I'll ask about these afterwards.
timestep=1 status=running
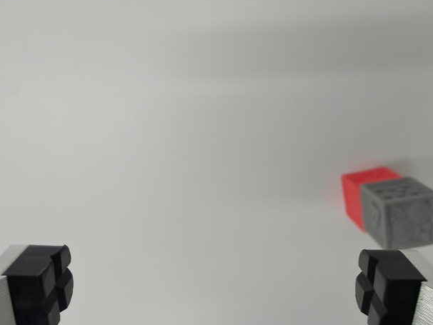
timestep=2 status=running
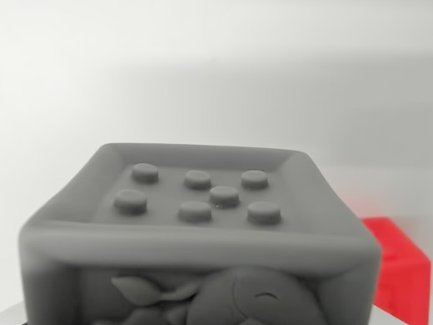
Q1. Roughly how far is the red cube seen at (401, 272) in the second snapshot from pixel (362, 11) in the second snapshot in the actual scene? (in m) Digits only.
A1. 0.135

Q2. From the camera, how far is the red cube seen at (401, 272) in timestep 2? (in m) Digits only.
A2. 0.210

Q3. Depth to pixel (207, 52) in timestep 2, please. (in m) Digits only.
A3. 0.229

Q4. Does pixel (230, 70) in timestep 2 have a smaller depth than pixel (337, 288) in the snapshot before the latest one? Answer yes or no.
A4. Yes.

